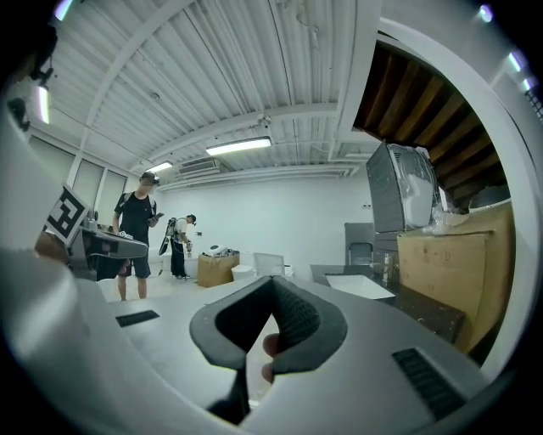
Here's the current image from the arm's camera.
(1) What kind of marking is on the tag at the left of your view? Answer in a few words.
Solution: A black-and-white square marker pattern
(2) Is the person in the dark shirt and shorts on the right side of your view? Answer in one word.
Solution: No
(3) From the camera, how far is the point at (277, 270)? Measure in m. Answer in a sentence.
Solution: The point at (277, 270) sits 1.7 m from the camera.
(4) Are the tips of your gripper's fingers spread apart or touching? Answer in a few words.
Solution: Slightly spread apart
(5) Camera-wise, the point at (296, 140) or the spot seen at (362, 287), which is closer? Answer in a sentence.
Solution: Weighing the point at (296, 140) against the spot seen at (362, 287) for camera distance, the nearer is the spot seen at (362, 287).
